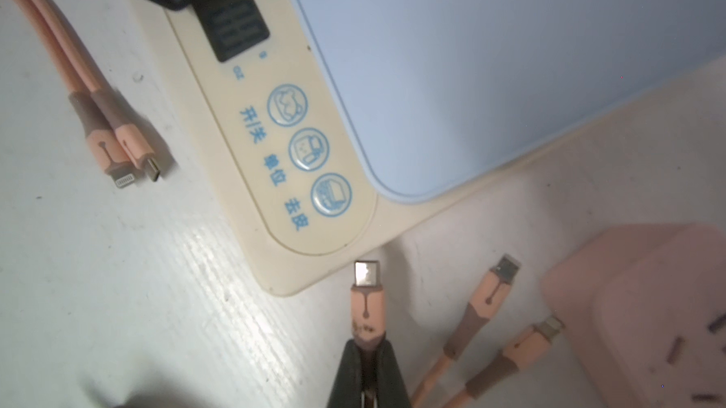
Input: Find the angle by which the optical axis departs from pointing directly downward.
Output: approximately 2 degrees
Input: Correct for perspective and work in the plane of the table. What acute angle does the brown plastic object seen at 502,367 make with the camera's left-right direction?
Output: approximately 39 degrees
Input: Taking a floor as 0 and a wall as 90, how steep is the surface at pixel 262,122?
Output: approximately 1 degree
